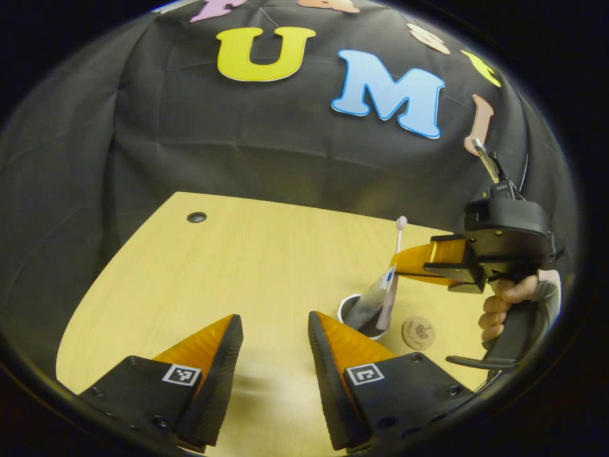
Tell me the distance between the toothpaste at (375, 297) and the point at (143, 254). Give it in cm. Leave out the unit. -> 46.4
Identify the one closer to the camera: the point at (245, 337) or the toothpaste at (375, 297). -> toothpaste at (375, 297)
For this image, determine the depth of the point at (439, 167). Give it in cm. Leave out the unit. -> 62.8
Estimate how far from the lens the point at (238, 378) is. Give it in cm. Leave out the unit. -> 20.0
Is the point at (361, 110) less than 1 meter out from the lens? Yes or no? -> Yes.
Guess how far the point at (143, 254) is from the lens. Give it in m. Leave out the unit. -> 0.342
